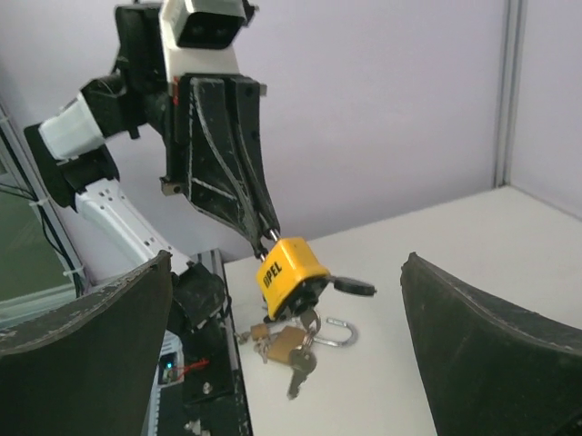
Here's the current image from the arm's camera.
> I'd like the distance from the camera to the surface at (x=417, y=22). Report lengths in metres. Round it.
The surface at (x=417, y=22) sits about 0.79 metres away.
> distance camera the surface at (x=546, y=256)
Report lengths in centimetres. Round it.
Approximately 69 centimetres.
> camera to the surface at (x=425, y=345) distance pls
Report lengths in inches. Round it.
I'd estimate 5 inches.
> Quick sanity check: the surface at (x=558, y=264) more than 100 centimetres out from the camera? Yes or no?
no
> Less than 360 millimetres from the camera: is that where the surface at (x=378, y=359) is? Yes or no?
no
